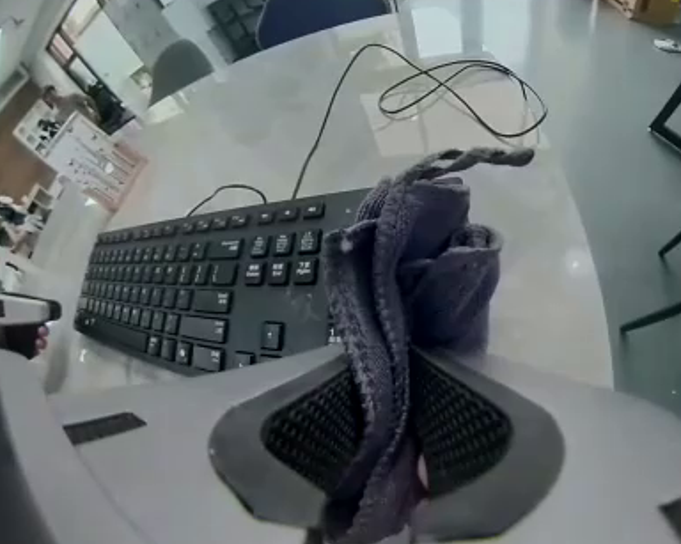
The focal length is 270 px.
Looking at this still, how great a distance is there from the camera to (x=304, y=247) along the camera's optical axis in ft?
0.563

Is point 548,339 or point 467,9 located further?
point 467,9

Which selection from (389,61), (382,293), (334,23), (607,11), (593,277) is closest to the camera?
(382,293)

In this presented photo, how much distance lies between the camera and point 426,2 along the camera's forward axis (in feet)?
5.546

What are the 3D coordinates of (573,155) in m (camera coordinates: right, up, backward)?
(1.053, 0.488, -0.841)

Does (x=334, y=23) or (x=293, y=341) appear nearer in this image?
(x=293, y=341)

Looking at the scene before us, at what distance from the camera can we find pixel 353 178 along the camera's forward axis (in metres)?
0.207

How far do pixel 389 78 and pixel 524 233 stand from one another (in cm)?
22.9

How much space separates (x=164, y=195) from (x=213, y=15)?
3.487m

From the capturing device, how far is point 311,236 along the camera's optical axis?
172mm

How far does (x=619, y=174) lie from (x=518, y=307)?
1.311m

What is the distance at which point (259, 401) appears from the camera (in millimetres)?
80

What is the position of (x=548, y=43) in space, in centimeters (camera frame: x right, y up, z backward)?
(138.9, 151.7, -102.4)

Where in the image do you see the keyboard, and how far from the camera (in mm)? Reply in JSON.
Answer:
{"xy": [211, 270], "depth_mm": 200}

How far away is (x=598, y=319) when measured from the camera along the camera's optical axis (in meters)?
0.108

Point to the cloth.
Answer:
(405,263)

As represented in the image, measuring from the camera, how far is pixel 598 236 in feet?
2.388

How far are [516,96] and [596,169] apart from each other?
3.820 ft

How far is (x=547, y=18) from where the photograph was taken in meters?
1.084
